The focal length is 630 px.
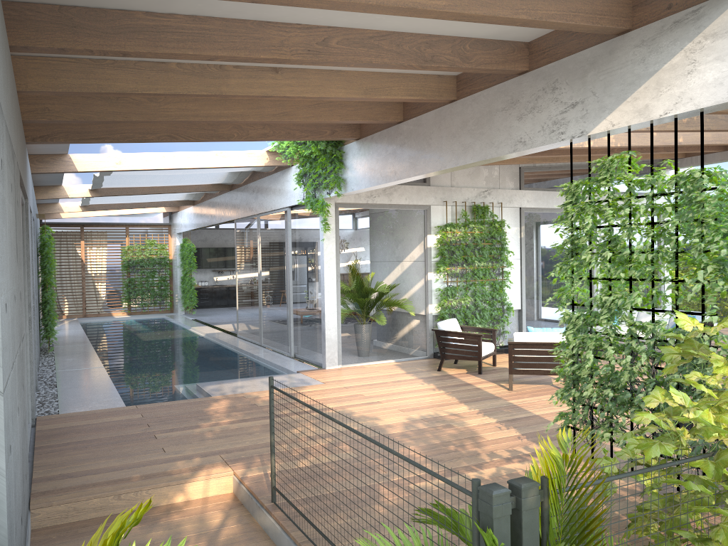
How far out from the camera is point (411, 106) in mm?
7514

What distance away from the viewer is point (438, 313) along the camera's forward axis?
1100 centimetres

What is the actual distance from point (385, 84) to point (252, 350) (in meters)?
7.51

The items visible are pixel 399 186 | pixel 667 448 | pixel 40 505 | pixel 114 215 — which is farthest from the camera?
pixel 114 215

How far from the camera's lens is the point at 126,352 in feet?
42.6

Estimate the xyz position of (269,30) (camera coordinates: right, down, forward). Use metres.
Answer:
(-0.69, -1.77, 4.60)

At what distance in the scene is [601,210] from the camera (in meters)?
5.01

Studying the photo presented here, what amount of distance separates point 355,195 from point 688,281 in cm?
653

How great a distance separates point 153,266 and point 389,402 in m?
16.2

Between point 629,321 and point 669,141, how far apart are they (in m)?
6.70

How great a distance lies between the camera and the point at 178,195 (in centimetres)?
1707

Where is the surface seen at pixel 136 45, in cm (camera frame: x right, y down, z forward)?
(-151, -151, 419)

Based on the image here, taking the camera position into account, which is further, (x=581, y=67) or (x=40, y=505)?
(x=581, y=67)

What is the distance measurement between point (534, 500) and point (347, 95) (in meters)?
4.66

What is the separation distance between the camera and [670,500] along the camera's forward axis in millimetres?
3049

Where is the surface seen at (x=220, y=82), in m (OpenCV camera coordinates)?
(-1.27, -1.69, 5.57)

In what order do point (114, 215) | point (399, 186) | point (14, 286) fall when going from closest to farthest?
point (14, 286) < point (399, 186) < point (114, 215)

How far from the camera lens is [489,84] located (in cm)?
620

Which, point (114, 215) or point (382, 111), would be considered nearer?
point (382, 111)

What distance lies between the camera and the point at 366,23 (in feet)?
15.8

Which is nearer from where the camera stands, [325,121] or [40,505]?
[40,505]

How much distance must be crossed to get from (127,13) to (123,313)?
61.3 feet

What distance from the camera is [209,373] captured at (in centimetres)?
1033
